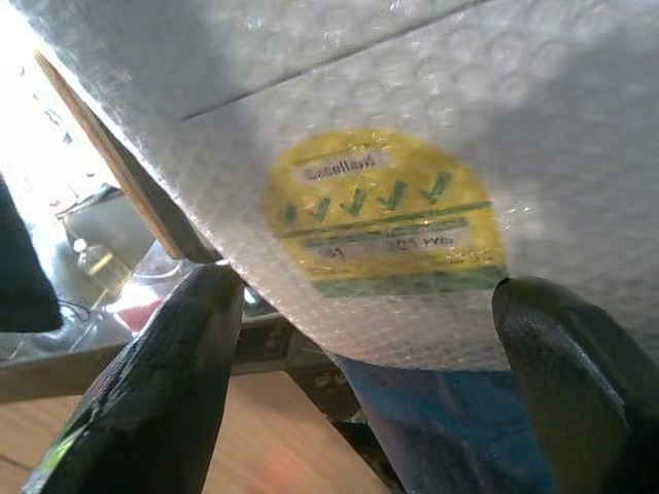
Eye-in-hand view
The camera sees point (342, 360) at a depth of twenty-seven centimetres.
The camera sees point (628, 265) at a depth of thirteen centimetres.
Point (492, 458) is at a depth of twenty-seven centimetres.
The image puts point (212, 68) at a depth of twelve centimetres.
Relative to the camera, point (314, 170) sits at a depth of thirteen centimetres.
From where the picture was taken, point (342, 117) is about twelve centimetres away.
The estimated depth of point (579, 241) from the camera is thirteen centimetres.
